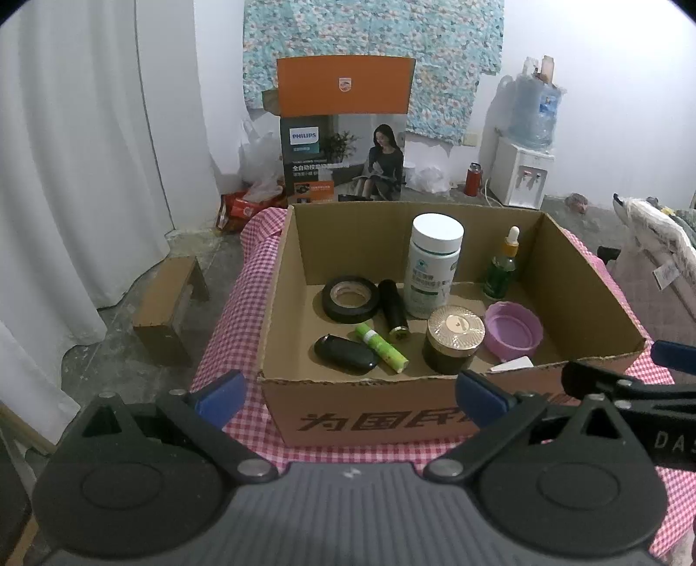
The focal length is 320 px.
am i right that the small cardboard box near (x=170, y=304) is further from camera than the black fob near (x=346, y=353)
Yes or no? yes
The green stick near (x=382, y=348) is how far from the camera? 0.314 m
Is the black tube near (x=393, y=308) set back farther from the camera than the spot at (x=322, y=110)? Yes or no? no
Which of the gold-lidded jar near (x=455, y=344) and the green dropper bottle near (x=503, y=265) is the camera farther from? the green dropper bottle
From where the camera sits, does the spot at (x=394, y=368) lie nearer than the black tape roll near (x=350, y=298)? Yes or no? yes
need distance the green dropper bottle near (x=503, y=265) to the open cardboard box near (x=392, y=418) 0.240 m
